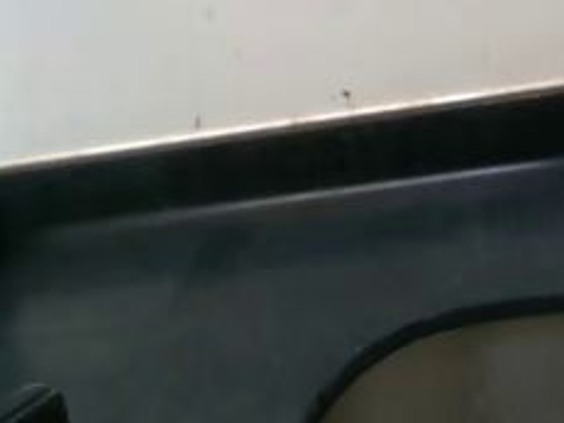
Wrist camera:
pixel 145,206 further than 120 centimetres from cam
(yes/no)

No.

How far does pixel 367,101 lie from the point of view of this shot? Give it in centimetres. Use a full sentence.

Looking through the camera, pixel 367,101 is about 51.3 centimetres away.

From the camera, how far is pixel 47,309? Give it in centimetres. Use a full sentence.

Along the camera's viewing axis, pixel 47,309 is 50.9 centimetres out.

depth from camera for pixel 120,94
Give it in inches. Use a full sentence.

Pixel 120,94 sits 21.6 inches from the camera.

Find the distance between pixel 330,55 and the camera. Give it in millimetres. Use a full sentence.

The range from the camera to pixel 330,55 is 503 millimetres.

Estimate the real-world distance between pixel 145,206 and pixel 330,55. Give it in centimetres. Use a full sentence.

The actual distance between pixel 145,206 and pixel 330,55 is close to 16.7 centimetres.

